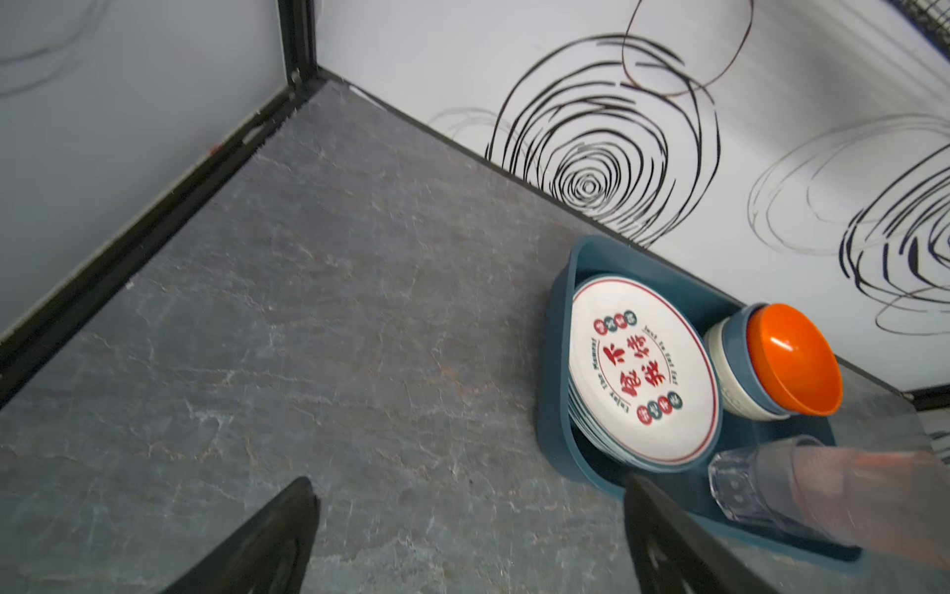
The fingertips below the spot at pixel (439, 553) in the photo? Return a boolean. False.
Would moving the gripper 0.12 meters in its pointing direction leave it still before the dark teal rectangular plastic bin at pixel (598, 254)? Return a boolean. True
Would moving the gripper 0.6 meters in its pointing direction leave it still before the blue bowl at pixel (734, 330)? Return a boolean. False
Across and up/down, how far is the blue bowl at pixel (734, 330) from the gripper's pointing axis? Aligning the claw with the blue bowl at pixel (734, 330) in gripper coordinates takes 29.8 centimeters to the right and 10.5 centimeters down.
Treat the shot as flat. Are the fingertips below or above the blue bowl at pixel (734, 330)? The fingertips appear below the blue bowl at pixel (734, 330) in the shot.
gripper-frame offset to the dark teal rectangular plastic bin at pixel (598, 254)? Shift 15.2 centimeters to the right, 3.8 centimeters down and 30.2 centimeters forward.
